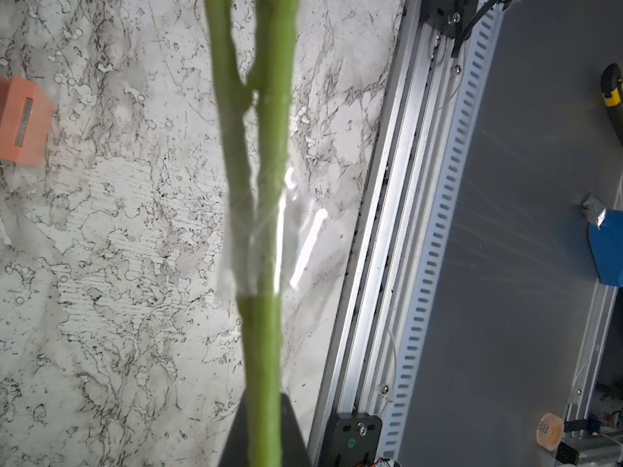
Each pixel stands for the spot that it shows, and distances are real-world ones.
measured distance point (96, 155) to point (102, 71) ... 57 mm
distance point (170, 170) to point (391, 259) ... 255 mm
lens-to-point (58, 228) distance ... 216 mm
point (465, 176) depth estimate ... 446 mm
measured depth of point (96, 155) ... 223 mm
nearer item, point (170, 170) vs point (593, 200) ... Point (170, 170)
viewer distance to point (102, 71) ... 218 mm
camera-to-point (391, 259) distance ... 398 mm
